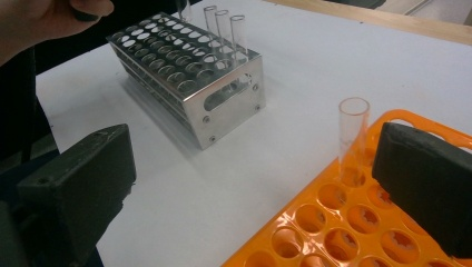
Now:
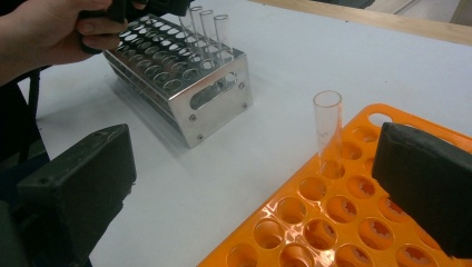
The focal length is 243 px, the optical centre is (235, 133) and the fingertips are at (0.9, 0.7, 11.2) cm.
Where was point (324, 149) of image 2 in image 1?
[344, 156]
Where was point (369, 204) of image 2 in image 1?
[391, 214]
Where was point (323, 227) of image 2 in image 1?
[341, 236]
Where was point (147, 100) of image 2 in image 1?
[159, 100]
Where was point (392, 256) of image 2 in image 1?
out of view
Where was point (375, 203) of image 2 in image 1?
[398, 213]
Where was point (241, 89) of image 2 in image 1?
[254, 91]
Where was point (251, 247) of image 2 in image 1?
[269, 255]
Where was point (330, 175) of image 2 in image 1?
[349, 182]
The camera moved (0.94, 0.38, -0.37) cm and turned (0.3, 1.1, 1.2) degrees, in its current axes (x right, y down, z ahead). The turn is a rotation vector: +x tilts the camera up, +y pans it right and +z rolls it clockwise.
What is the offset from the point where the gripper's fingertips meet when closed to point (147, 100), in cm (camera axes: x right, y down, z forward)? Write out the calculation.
Match in image 1: (159, 100)
Lens distortion: small
Corrected for the turn = (159, 100) rotated by (-0.3, -1.1, -1.2) degrees = (153, 103)
Shift in x = 153 - 147 = 6 px, too small to triangulate
Depth: about 33.4 cm
Right of the camera = (x - centre x) * depth / focal length = (147 - 235) * 33.4 / 243 = -12.1 cm
Down from the camera = (y - centre y) * depth / focal length = (100 - 133) * 33.4 / 243 = -4.5 cm
Offset = (right, down, depth) - fingertips = (-12.1, -4.5, 33.4) - (0.9, 0.7, 11.2) = (-13.0, -5.2, 22.2) cm
Between the fingers? no
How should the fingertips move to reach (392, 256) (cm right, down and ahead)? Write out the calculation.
Match in image 1: out of view, so can't triangulate
Depth: about 13.4 cm
Right of the camera = (x - centre x) * depth / focal length = (392 - 235) * 13.4 / 243 = 8.7 cm
Down from the camera = (y - centre y) * depth / focal length = (256 - 133) * 13.4 / 243 = 6.8 cm
Offset = (right, down, depth) - fingertips = (8.7, 6.8, 13.4) - (0.9, 0.7, 11.2) = (7.8, 6.1, 2.2) cm
Between the fingers? no
